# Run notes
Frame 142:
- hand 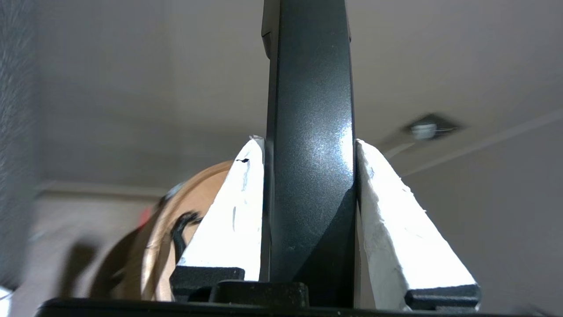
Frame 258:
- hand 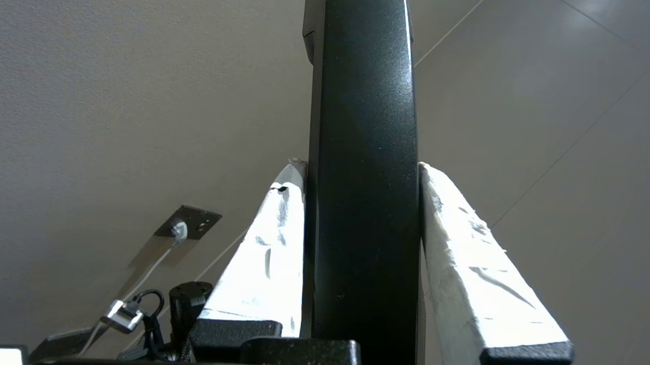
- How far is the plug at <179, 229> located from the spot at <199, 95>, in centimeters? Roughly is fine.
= 36
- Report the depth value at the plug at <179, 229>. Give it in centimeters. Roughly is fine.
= 79
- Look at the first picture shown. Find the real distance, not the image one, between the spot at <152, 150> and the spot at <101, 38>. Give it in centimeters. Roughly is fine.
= 30
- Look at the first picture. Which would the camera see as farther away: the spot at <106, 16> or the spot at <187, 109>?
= spot at <187, 109>
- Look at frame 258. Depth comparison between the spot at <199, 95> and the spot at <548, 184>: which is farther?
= spot at <548, 184>
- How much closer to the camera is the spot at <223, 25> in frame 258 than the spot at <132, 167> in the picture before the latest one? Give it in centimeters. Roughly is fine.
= 15
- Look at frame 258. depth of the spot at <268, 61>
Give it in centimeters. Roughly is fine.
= 63
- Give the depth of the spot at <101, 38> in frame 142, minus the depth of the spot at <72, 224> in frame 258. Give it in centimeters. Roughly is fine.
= -20
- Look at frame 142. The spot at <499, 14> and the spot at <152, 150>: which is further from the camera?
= spot at <152, 150>
